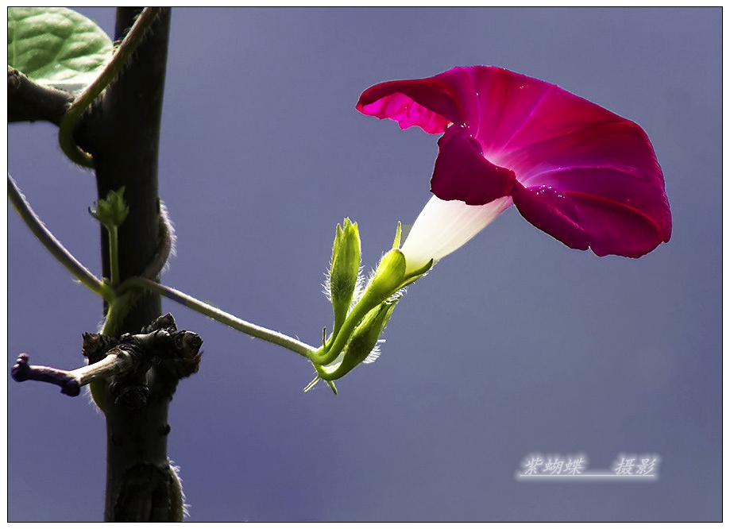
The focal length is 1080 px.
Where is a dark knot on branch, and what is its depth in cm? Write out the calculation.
Pixel: (126, 363)
Endpoints: (13, 379), (199, 350)
Span in pixels = sqrt((199 - 13)^2 + (379 - 350)^2) = 188 px
Real span: about 4.2 cm
Distance = focal length * real span / span in pixels = 1080 * 4.2 / 188 = 24.1 cm
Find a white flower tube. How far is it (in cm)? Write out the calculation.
Pixel: (446, 228)
Endpoints: (403, 252), (507, 196)
Span in pixels = sqrt((507 - 403)^2 + (252 - 196)^2) = 118 px
Real span: about 2.5 cm
Distance = focal length * real span / span in pixels = 1080 * 2.5 / 118 = 22.9 cm
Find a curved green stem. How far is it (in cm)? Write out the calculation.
Pixel: (222, 317)
Endpoints: (129, 279), (316, 353)
Span in pixels = sqrt((316 - 129)^2 + (353 - 279)^2) = 201 px
Real span: about 4.5 cm
Distance = focal length * real span / span in pixels = 1080 * 4.5 / 201 = 24.2 cm
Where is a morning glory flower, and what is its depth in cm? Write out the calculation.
Pixel: (526, 164)
Endpoints: (357, 106), (669, 209)
Span in pixels = sqrt((669 - 357)^2 + (209 - 106)^2) = 329 px
Real span: about 6.8 cm
Distance = focal length * real span / span in pixels = 1080 * 6.8 / 329 = 22.3 cm
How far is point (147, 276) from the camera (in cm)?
26.0
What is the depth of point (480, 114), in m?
0.22
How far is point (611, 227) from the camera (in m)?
0.22
